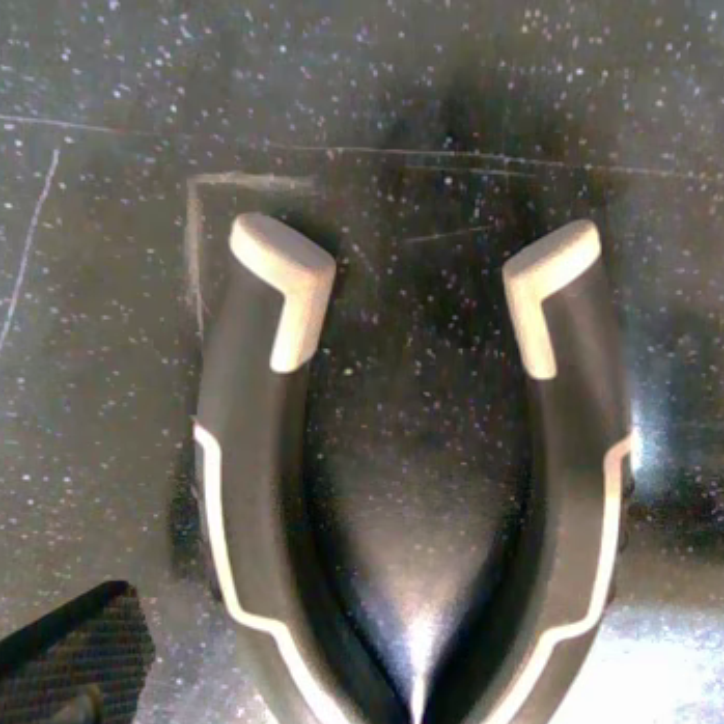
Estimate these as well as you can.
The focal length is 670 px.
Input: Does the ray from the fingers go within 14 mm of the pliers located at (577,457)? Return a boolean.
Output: false
